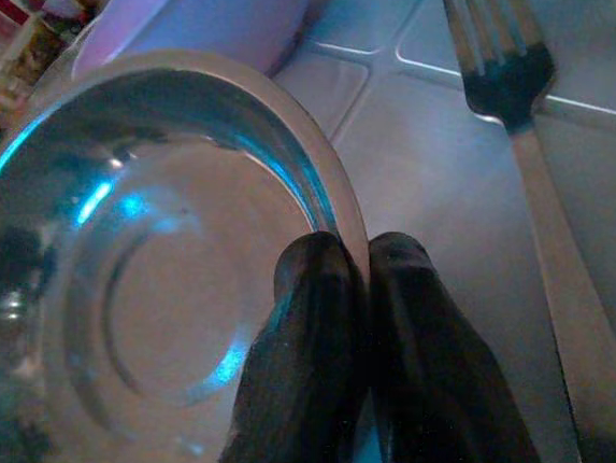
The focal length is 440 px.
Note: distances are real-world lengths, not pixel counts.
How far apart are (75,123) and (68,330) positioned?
70mm

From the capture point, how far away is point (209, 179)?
138mm

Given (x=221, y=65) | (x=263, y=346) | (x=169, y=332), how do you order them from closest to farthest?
(x=263, y=346) → (x=221, y=65) → (x=169, y=332)

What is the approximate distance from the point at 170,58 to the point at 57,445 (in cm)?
12.4

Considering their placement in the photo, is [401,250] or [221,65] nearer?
[401,250]

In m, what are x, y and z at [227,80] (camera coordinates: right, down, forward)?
(-0.019, -0.036, 0.105)

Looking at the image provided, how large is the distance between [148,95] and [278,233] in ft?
0.18

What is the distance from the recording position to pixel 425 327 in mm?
63

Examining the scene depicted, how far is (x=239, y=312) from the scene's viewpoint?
12.6 cm

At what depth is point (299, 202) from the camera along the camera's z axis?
0.389 feet

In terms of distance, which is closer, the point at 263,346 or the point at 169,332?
the point at 263,346

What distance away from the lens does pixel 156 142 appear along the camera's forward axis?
0.14 meters

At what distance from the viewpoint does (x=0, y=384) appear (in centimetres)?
14.7

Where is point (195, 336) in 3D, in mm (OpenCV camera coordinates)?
(-34, 31, 132)

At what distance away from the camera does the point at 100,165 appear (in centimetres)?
15.0

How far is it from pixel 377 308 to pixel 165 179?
0.323 ft

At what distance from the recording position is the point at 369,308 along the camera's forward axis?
0.08 metres

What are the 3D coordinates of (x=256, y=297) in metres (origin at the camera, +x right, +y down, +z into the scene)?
(-0.015, 0.019, 0.123)

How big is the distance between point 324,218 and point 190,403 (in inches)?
2.89

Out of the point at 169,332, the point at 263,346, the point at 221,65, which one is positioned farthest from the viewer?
the point at 169,332

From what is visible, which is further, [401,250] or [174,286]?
[174,286]

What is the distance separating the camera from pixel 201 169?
0.14 meters

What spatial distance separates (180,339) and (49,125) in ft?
0.26
